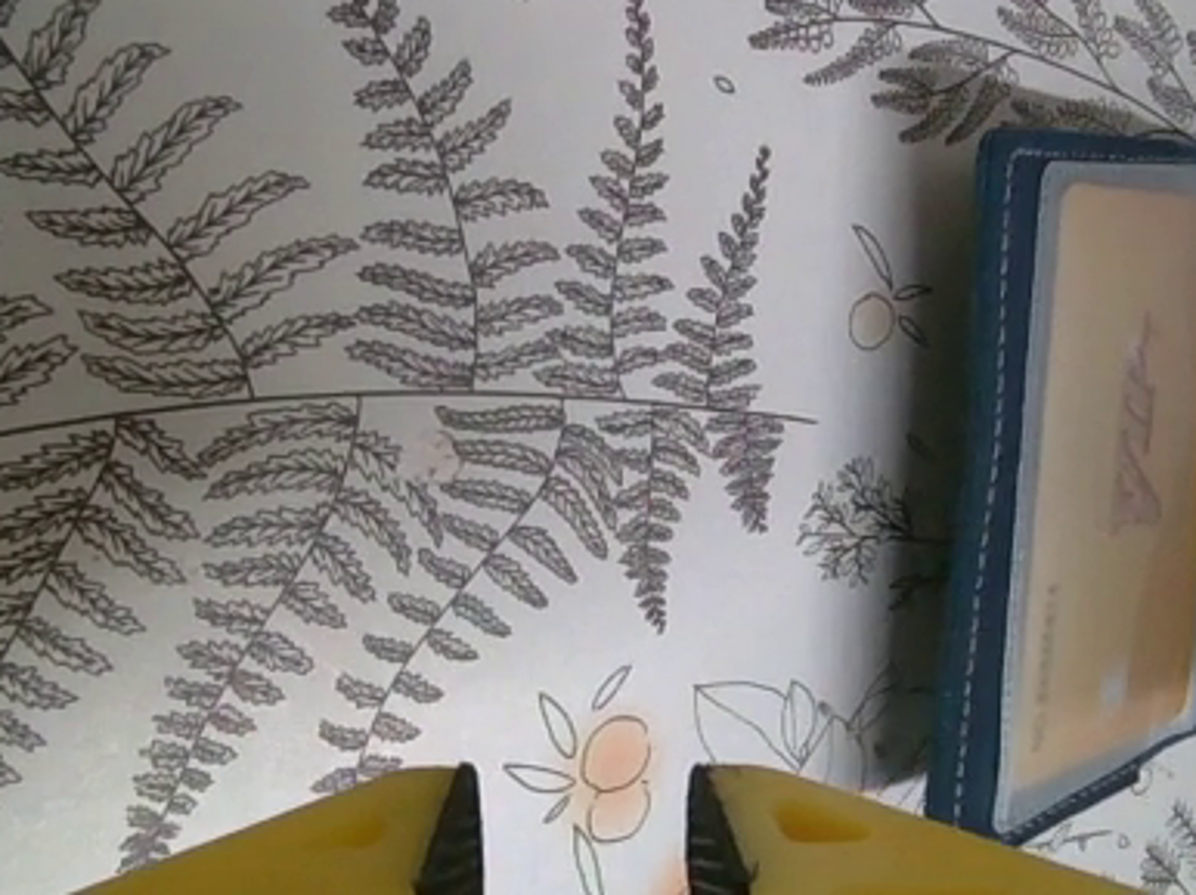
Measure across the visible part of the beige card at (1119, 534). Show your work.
Actual span ≈ 8.7 cm
Edge pixels: (1099, 752), (1151, 191)
Apparent span = √((1151 − 1099)² + (752 − 191)²) = 563 px
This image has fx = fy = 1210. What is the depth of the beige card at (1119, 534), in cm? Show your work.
Distance = focal length × actual span / apparent span = 1210 × 8.7 / 563 = 18.7 cm
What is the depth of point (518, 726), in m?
0.14
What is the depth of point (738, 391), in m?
0.15
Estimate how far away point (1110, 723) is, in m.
0.19
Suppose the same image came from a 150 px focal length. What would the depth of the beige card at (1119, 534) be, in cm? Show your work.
Distance = focal length × actual span / apparent span = 150 × 8.7 / 563 = 2.3 cm
